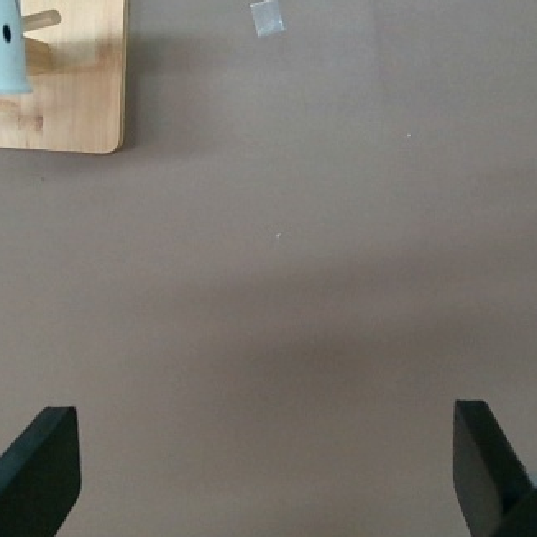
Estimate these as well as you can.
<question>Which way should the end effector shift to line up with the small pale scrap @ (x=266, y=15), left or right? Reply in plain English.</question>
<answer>Looks like left.</answer>
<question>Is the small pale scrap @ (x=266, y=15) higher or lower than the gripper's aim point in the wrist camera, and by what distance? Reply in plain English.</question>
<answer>The small pale scrap @ (x=266, y=15) is 0.169 meters up.</answer>
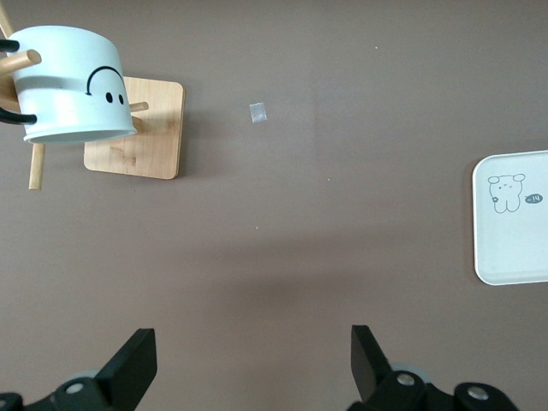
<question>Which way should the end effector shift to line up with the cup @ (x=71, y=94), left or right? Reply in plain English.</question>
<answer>Looks like left.</answer>
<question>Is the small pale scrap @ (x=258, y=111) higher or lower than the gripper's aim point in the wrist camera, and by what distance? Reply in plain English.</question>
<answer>The small pale scrap @ (x=258, y=111) is 0.189 meters up.</answer>
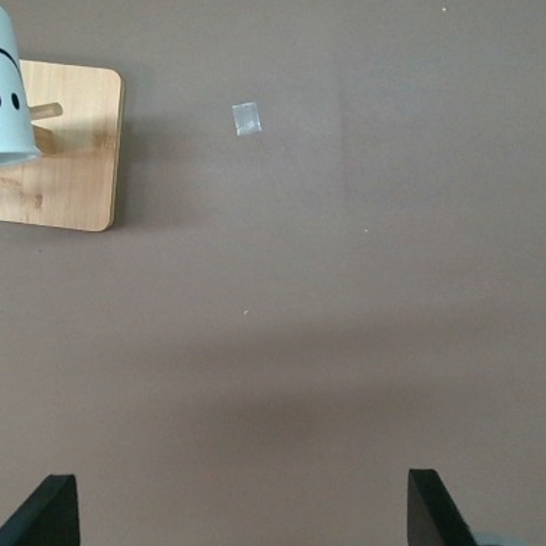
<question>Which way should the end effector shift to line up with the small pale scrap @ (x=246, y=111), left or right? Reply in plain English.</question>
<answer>Looks like left.</answer>
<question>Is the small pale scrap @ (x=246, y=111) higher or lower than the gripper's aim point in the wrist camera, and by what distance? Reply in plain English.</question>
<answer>The small pale scrap @ (x=246, y=111) is 0.187 meters up.</answer>
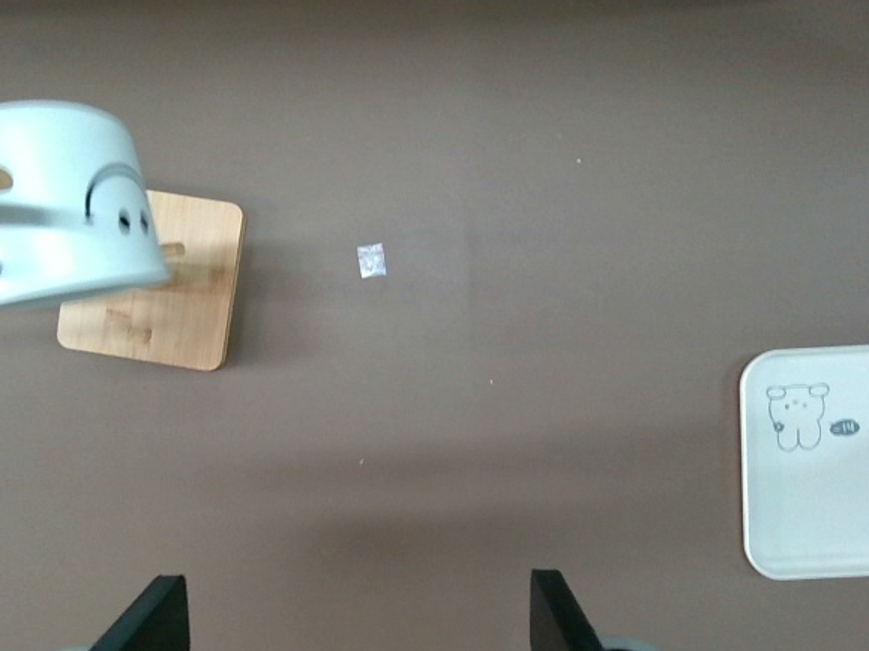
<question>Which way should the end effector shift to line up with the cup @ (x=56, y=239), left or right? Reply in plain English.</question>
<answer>Looks like left.</answer>
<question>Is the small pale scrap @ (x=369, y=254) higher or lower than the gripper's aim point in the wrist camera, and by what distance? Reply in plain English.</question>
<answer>The small pale scrap @ (x=369, y=254) is 0.134 meters up.</answer>
